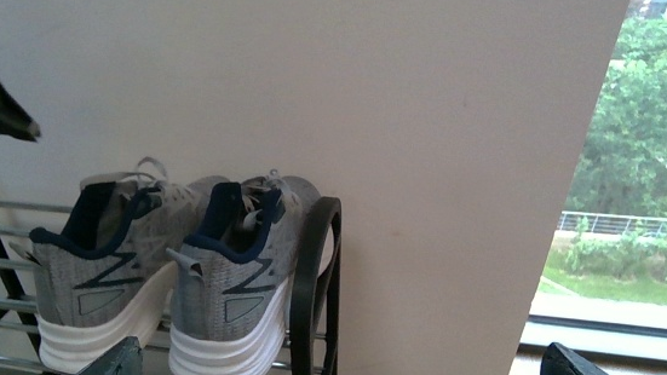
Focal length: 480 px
Q: Along the gripper's pointing direction, would the sneaker at (236, 264) lie beyond a 4 inches advance? Reply YES or NO.
A: YES.
Q: To center the gripper on the sneaker at (236, 264), go left or right?
A: Left.
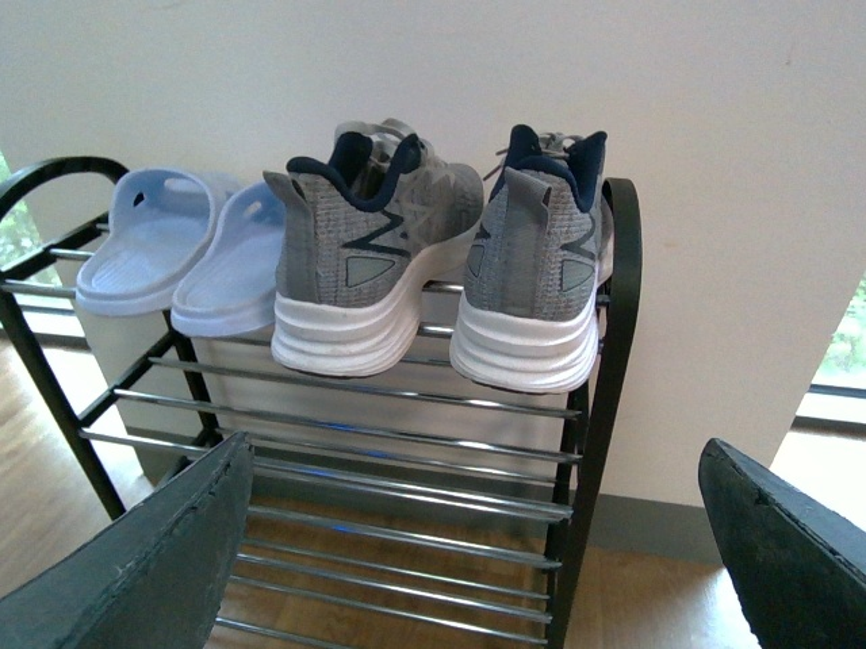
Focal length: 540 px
Q: Along the gripper's pointing direction, would the sneaker at (524, 337) lie beyond a 20 inches advance? Reply YES or NO.
A: NO.
Q: To center the gripper on the sneaker at (524, 337), go left or right?
A: Right.
